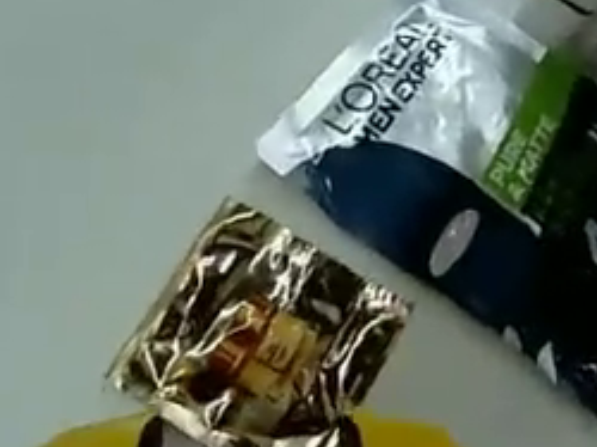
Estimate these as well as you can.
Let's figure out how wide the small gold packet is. 6.2 centimeters
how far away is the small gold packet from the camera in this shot 13.2 centimeters
